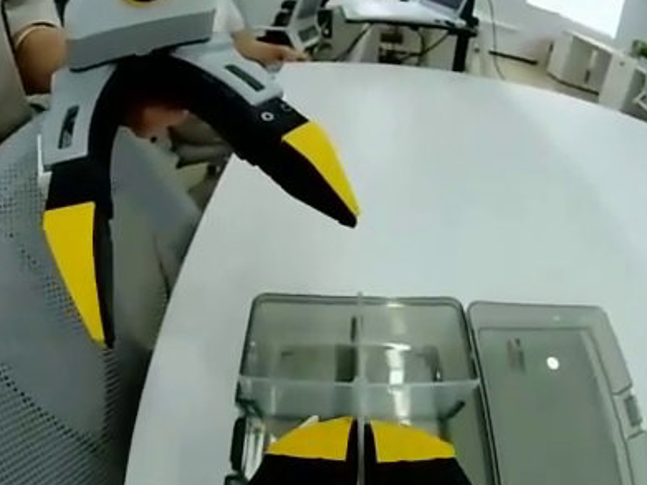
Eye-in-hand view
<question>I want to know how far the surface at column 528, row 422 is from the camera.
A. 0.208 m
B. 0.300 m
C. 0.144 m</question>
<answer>C</answer>
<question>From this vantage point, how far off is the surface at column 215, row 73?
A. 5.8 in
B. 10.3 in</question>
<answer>A</answer>
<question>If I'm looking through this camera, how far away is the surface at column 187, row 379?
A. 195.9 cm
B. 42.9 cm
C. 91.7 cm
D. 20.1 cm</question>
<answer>D</answer>
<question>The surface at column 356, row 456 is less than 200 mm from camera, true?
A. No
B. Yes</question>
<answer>B</answer>
